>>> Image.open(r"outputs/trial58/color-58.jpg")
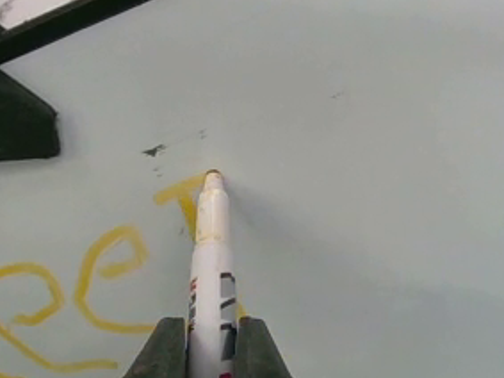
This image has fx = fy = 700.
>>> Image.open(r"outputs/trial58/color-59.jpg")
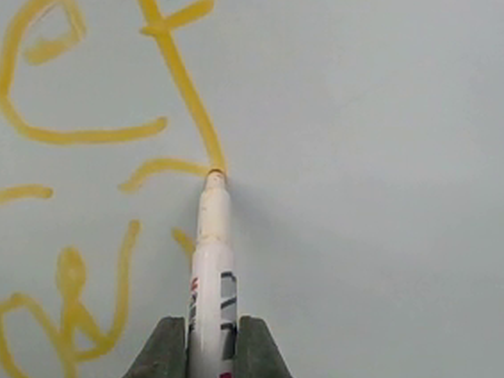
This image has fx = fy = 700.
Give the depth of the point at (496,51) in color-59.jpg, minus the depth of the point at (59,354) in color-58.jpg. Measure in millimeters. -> -32 millimetres
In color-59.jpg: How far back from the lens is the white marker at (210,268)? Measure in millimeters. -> 155 millimetres
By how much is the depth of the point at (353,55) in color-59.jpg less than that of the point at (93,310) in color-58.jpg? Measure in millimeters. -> 30 millimetres
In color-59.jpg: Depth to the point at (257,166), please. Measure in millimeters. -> 183 millimetres
